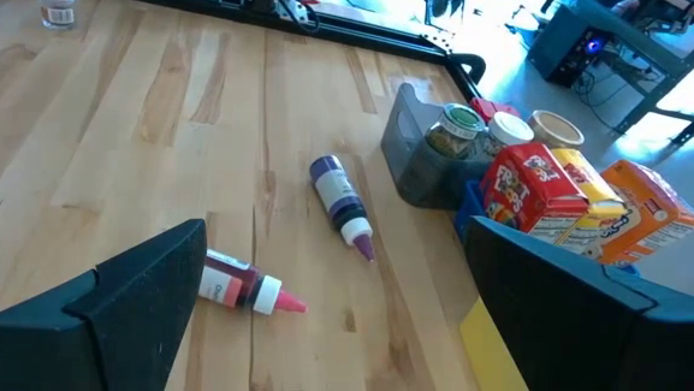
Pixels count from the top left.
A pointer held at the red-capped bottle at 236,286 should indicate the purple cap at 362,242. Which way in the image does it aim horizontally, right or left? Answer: right
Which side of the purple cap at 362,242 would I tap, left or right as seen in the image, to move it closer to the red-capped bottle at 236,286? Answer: right
